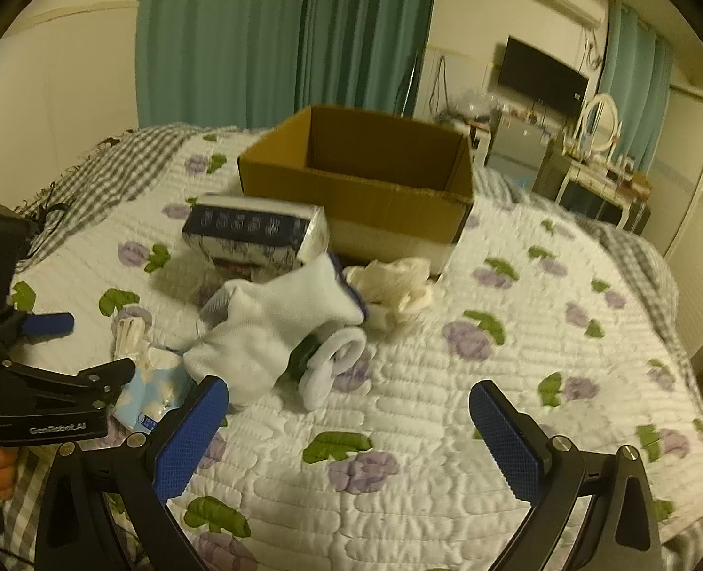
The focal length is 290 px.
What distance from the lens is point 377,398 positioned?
20.2cm

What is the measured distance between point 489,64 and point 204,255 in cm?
224.0

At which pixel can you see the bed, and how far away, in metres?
(515,356), 0.223 metres

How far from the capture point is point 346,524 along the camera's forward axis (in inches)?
4.66

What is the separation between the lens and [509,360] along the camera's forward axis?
221 millimetres

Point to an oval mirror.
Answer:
[600, 117]

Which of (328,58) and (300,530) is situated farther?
(328,58)

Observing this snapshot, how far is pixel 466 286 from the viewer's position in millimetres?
290

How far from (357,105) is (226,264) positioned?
7.048 ft

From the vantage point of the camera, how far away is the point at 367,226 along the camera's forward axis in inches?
9.76

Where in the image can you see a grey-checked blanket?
(115,154)

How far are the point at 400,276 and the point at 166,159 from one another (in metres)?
0.41

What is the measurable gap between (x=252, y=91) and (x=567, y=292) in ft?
5.53

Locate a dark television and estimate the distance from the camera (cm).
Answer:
(541, 82), 134.4 cm

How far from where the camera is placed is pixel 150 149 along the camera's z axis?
1.159 feet

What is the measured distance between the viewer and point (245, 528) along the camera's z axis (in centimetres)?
11.5

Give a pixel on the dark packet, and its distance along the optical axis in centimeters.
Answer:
(256, 234), 20.3 centimeters

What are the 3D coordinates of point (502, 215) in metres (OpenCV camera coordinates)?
(0.236, -0.111, 0.402)

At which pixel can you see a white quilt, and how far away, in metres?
(445,403), 0.198 metres

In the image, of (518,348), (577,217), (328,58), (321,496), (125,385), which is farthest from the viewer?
(328,58)

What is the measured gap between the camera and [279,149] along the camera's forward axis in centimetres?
30.2

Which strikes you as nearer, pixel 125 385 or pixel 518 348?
pixel 125 385

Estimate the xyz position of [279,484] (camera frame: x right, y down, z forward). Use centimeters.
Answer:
(-4.3, 11.9, 14.0)
